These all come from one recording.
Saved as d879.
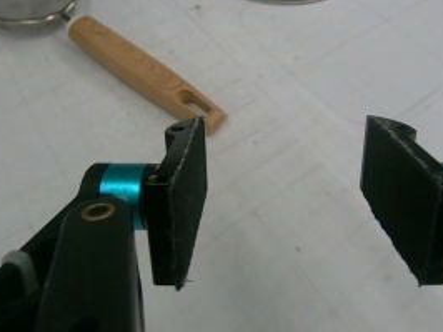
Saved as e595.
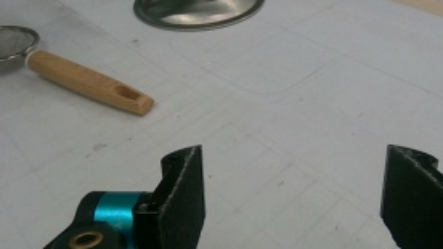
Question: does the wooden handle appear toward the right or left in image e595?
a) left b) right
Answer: a)

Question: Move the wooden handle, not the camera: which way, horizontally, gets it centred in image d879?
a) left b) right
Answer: b)

